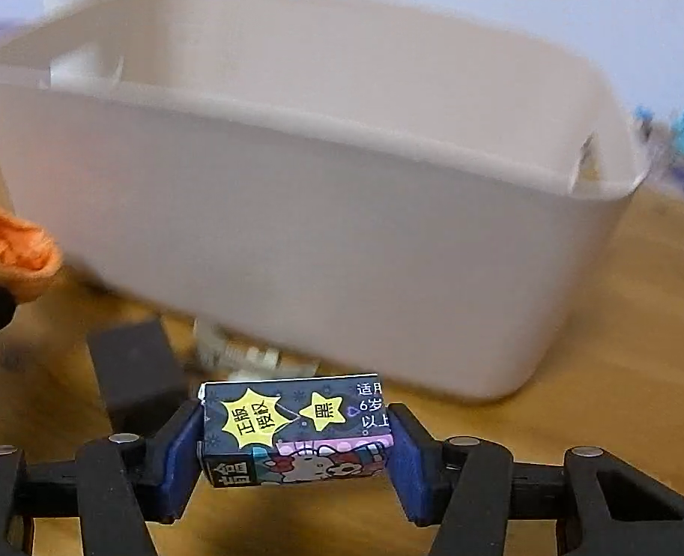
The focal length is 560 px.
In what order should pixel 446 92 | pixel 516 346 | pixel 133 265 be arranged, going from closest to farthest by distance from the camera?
pixel 516 346
pixel 133 265
pixel 446 92

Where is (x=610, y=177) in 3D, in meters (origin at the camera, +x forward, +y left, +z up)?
(0.215, -0.114, 0.042)

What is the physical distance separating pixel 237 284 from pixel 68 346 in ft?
0.305

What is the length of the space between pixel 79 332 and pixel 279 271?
114mm

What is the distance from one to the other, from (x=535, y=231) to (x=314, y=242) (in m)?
0.075

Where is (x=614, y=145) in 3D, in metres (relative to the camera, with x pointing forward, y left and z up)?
(0.225, -0.123, 0.059)

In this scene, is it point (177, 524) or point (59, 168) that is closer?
point (177, 524)

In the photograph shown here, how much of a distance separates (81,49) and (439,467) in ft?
1.026

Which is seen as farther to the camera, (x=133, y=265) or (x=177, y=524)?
(x=133, y=265)

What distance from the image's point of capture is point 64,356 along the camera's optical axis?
0.774 feet

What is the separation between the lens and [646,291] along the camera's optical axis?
32.4 centimetres

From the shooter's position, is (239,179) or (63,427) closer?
(239,179)

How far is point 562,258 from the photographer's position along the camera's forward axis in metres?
0.175

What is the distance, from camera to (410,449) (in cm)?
10.9

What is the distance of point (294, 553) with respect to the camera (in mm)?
183

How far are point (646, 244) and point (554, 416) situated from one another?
198 mm

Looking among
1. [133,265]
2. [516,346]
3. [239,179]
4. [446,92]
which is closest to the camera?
[239,179]

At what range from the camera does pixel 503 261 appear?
0.583 ft

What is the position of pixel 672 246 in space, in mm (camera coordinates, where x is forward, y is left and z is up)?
(370, -250, 24)

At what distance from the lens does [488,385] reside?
0.223 metres

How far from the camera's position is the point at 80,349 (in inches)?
9.45

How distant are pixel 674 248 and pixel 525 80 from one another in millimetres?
175

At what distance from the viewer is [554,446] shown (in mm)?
229
